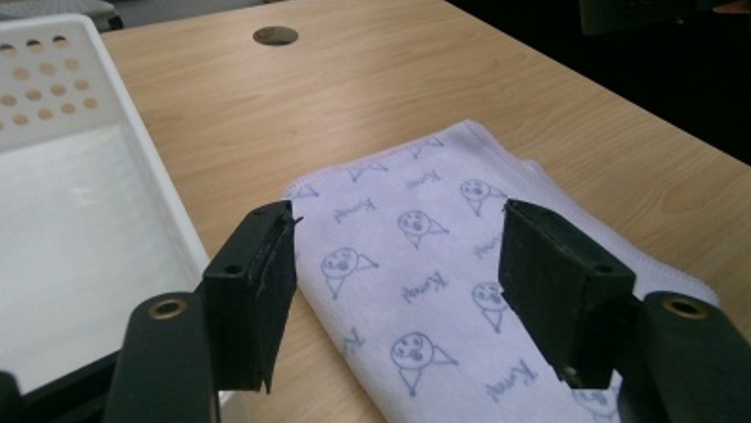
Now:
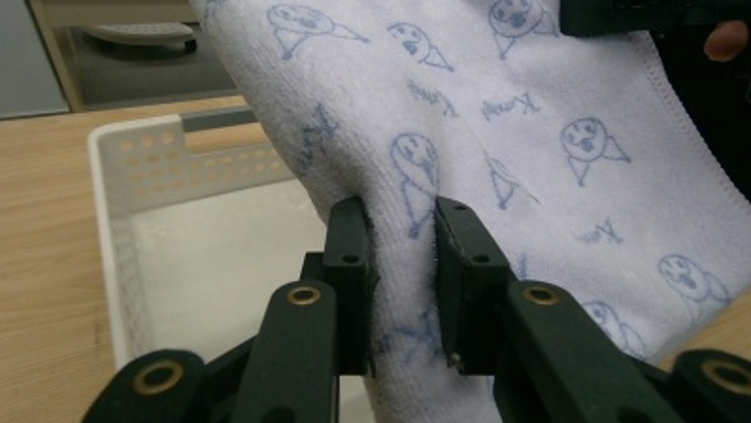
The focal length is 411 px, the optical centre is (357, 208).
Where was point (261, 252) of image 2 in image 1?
out of view
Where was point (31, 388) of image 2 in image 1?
out of view
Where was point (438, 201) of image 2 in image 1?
moved
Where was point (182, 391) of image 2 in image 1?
on the gripper
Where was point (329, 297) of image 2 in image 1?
on the gripper
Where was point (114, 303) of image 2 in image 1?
out of view
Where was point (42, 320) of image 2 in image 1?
out of view
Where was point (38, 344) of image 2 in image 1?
out of view
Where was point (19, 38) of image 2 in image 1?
out of view
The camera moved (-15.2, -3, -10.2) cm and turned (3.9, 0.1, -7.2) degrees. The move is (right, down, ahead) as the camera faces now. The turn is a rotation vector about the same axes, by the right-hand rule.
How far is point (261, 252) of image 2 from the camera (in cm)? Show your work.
Match in image 1: out of view, so can't triangulate
Depth ~ 34.3 cm
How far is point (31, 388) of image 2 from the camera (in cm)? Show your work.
Match in image 1: out of view, so can't triangulate
Depth ~ 24.7 cm
